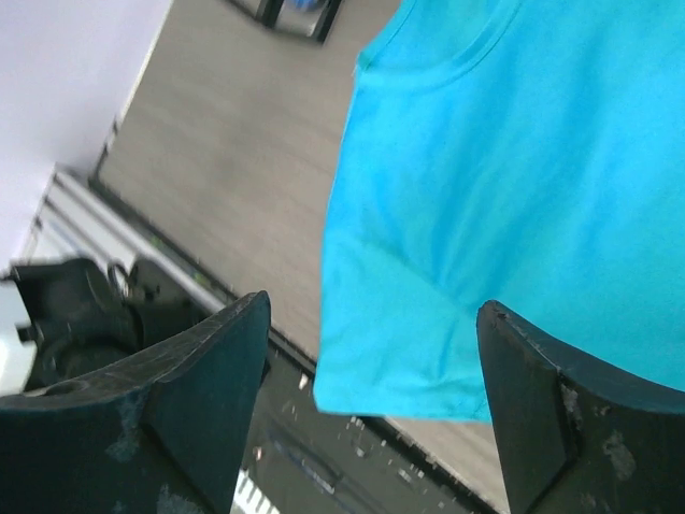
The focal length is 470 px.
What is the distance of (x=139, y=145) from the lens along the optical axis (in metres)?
0.521

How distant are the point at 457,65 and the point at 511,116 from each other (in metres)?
0.058

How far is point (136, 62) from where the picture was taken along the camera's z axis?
1.782ft

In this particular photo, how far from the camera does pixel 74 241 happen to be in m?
0.561

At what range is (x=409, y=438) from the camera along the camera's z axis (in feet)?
1.058

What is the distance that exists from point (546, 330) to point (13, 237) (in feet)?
2.058

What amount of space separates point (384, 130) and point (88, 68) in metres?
0.413

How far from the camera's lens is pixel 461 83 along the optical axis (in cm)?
32.7

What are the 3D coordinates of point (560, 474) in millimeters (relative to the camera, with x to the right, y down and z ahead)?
(39, 39, 79)

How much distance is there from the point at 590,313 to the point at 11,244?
65.6cm

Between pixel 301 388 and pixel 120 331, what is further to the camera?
pixel 301 388

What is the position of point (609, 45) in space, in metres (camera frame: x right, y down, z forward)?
(0.167, -0.132, 0.276)

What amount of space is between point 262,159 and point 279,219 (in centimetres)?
6.1

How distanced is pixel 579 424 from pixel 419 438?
0.265 meters

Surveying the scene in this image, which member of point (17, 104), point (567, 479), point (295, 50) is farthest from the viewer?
point (17, 104)

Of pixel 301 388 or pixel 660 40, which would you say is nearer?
pixel 660 40

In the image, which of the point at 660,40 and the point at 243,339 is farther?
the point at 660,40

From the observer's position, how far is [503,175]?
0.990 ft

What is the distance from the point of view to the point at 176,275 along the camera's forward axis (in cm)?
46.3

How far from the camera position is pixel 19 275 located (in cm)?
32.7

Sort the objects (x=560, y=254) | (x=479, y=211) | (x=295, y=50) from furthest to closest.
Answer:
(x=295, y=50) → (x=479, y=211) → (x=560, y=254)

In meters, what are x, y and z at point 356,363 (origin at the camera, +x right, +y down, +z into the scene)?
(0.011, 0.079, 0.344)

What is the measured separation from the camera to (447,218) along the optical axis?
319 millimetres
